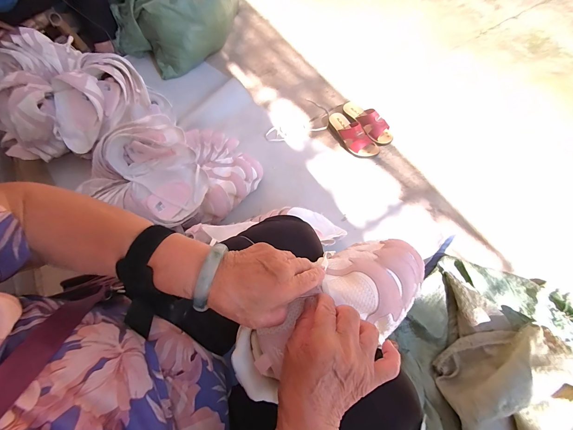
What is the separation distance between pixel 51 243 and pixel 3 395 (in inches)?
4.79

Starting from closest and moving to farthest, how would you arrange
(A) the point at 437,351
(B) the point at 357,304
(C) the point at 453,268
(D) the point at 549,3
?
1. (B) the point at 357,304
2. (A) the point at 437,351
3. (C) the point at 453,268
4. (D) the point at 549,3

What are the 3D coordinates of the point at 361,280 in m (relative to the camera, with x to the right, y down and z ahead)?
(0.087, 0.075, 0.307)

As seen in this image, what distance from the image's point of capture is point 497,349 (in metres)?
0.633

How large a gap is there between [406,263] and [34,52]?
120.0 centimetres

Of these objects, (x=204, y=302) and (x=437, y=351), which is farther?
(x=437, y=351)

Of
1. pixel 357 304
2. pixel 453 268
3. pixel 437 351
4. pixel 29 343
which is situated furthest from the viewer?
pixel 453 268

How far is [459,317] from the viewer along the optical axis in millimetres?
705

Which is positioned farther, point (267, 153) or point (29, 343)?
point (267, 153)

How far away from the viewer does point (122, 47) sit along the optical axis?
1.136 meters

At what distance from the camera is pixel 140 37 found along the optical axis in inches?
43.47

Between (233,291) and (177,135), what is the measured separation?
645 millimetres

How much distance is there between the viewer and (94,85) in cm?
75.2

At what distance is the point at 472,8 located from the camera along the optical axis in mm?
1293

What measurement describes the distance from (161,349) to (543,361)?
773 mm

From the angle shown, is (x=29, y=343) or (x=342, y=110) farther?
(x=342, y=110)

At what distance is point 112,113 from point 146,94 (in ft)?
0.398

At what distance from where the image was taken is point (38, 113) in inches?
29.65

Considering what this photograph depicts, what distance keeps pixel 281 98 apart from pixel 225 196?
56.6 centimetres

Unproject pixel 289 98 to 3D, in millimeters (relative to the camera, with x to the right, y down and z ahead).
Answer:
(14, -482, 1104)

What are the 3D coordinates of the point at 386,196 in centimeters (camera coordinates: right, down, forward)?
(33.1, -6.2, 88.4)

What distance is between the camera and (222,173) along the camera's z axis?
811 mm

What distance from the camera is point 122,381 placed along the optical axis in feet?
0.691
